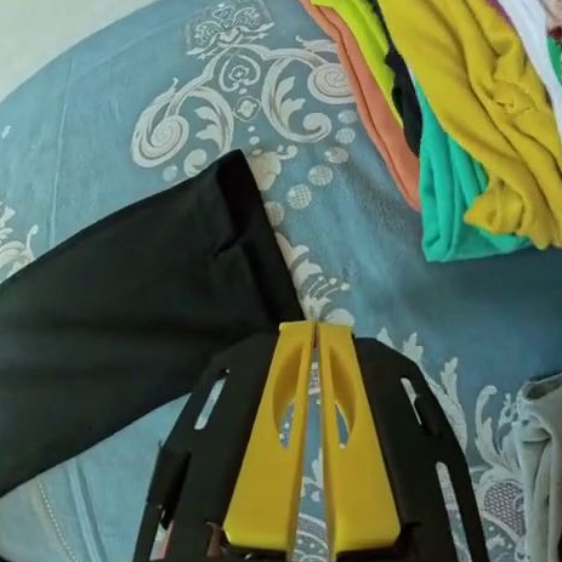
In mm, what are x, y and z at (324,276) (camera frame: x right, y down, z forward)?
(32, -4, 250)

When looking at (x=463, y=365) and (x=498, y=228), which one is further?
(x=463, y=365)

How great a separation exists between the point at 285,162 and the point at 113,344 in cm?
21.8

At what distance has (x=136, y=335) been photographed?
0.28 m

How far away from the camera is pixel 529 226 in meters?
0.10

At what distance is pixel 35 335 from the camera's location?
0.32 metres

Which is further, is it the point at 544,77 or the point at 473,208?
the point at 473,208

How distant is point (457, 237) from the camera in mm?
152

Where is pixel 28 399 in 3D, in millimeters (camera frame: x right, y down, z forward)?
(-275, 114, 296)

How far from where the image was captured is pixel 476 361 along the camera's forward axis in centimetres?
20.4

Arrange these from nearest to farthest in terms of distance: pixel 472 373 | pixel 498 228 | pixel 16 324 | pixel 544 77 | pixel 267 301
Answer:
pixel 544 77
pixel 498 228
pixel 472 373
pixel 267 301
pixel 16 324

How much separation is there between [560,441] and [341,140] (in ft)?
0.90

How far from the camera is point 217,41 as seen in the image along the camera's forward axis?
1.231 feet

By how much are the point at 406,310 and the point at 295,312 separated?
0.08 meters

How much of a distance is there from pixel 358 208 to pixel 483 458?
20.5 cm

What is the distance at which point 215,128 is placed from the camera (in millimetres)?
327

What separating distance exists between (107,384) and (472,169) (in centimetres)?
31.0

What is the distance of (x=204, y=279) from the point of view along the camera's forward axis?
276mm

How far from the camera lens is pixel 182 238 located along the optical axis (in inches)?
11.60

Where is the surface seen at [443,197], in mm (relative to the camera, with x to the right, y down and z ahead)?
(75, -42, 148)

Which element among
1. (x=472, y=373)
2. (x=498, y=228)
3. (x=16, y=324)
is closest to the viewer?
(x=498, y=228)

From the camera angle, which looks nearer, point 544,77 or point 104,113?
point 544,77

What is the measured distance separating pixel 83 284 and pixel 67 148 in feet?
0.70
